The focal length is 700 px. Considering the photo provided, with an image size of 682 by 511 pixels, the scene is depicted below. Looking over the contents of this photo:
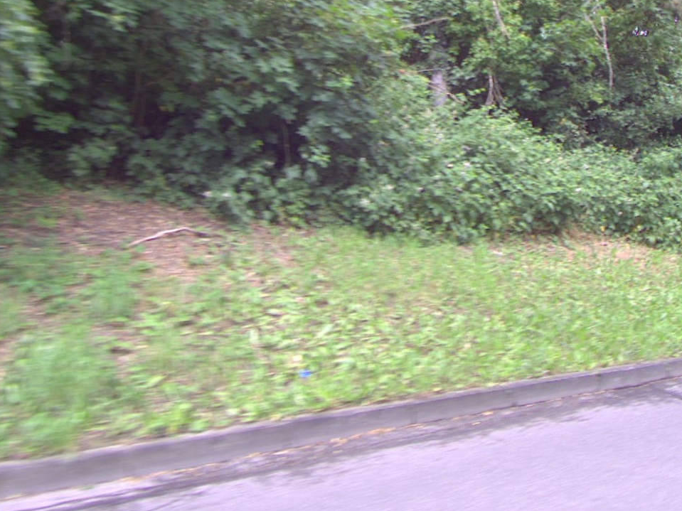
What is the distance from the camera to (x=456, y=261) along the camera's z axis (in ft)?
25.2

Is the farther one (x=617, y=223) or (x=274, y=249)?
(x=617, y=223)

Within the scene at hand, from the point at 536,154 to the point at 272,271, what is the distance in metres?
6.33

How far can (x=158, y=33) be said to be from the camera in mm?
8601

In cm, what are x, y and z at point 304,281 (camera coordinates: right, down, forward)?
(-34, 22, 660)

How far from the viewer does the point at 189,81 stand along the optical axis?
848 centimetres

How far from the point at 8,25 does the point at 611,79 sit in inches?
478

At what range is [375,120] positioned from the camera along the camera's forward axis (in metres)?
9.26

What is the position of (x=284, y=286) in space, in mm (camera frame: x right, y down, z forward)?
(-506, 263, 6380)

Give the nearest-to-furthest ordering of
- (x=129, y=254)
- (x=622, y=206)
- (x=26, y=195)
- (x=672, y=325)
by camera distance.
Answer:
(x=129, y=254) → (x=26, y=195) → (x=672, y=325) → (x=622, y=206)

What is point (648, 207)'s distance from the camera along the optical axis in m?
11.2

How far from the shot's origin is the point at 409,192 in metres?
8.66

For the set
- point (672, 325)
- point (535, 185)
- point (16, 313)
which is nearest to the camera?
point (16, 313)

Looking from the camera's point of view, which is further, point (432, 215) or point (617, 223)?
point (617, 223)

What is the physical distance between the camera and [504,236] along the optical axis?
944 cm

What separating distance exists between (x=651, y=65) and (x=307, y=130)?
10.3m

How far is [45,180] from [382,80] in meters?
4.59

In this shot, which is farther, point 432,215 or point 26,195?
point 432,215

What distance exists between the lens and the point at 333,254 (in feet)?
23.8

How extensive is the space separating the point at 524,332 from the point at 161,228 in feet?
12.1

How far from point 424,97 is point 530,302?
527 centimetres

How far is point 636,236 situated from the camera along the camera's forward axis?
11.1 m

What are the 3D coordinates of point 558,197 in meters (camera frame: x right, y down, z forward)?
(3.18, -0.82, 10.16)
